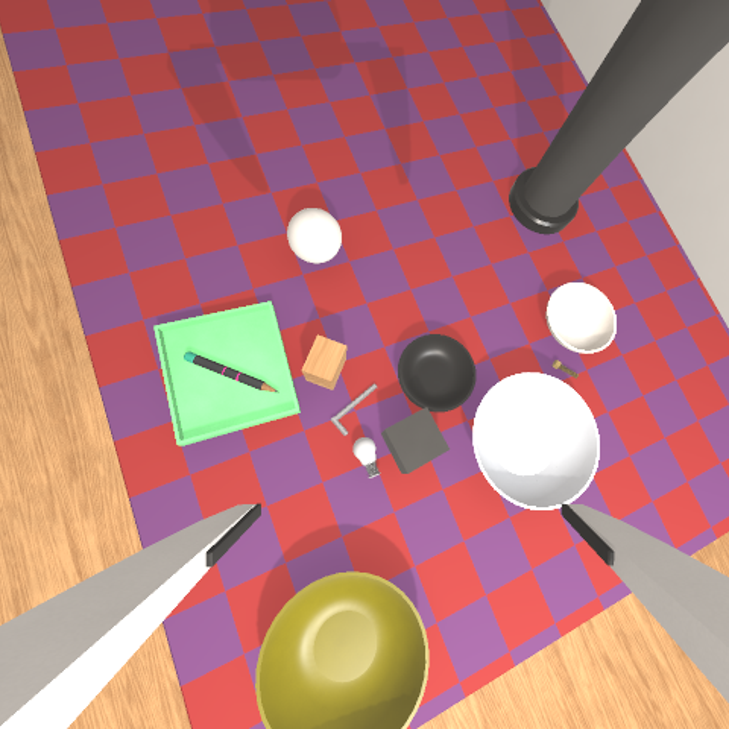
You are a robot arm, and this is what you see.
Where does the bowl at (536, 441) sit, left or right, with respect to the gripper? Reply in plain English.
Easy: right.
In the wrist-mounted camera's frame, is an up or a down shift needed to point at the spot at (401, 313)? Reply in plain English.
I'd say up.
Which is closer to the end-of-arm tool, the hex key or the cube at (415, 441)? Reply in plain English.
The nearer one: the cube.
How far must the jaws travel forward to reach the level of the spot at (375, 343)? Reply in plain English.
Still 29.9 cm.
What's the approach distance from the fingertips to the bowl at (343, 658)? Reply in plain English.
20.9 cm more.
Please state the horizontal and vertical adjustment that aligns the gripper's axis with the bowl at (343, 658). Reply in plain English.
About 6.2 cm to the left and 21.8 cm down.
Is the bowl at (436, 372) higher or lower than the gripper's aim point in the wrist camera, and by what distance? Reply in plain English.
Nudge it 3.4 cm up.
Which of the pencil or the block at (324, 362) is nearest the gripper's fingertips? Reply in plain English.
the block
